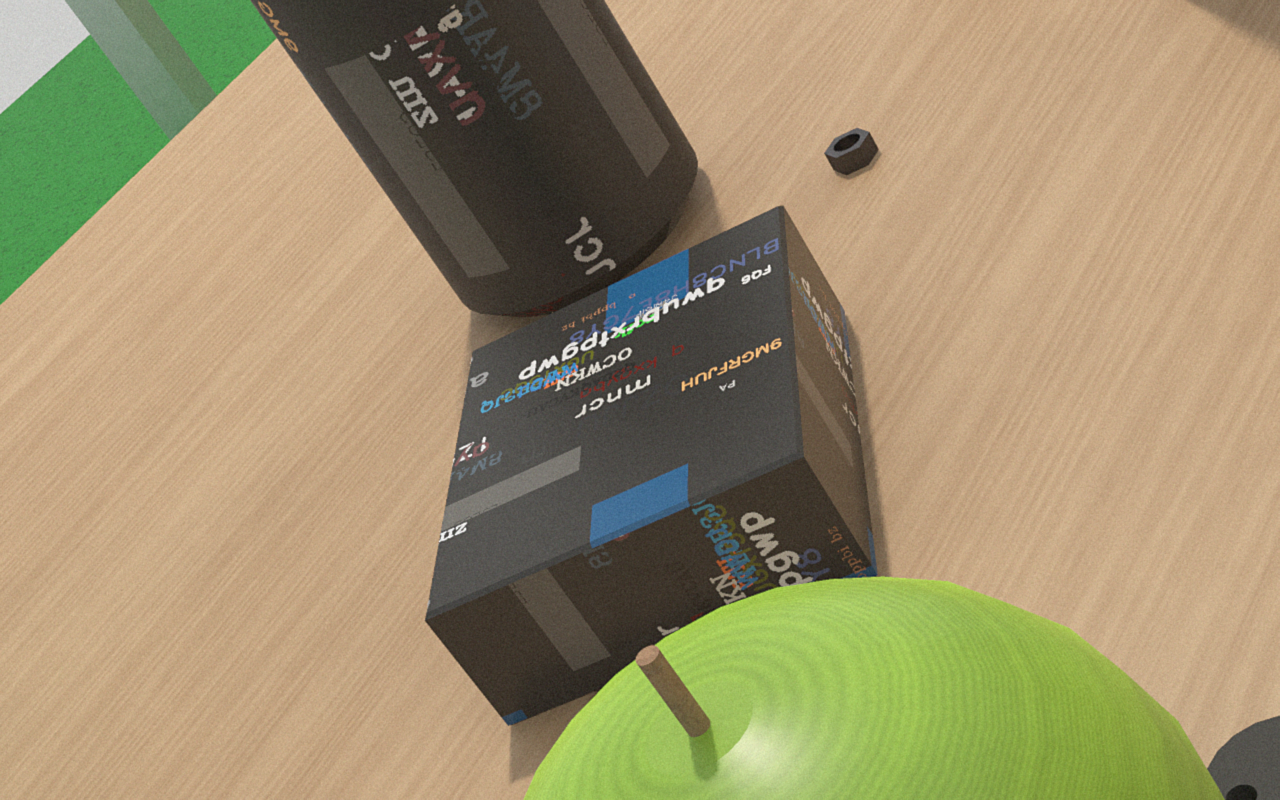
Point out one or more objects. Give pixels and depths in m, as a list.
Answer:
- nut (851, 151): 0.426 m

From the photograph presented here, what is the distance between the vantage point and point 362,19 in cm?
40.6

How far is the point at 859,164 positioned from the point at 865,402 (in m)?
0.088

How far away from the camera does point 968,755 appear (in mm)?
176

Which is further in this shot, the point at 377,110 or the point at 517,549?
the point at 377,110

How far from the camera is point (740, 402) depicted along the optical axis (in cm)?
32.3

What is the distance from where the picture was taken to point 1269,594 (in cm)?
26.9

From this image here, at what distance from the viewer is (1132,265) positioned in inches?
13.65

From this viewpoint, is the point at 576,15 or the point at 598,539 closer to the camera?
the point at 598,539

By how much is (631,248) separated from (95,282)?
273 millimetres

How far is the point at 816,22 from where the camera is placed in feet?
1.654

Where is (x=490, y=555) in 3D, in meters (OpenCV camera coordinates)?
(-0.025, 0.026, 0.326)

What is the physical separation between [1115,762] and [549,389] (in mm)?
193

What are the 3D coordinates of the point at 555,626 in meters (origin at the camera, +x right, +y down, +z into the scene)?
(-0.014, 0.037, 0.322)

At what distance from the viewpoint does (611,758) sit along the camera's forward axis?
19.2 cm

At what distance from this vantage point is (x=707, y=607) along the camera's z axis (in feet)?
1.047
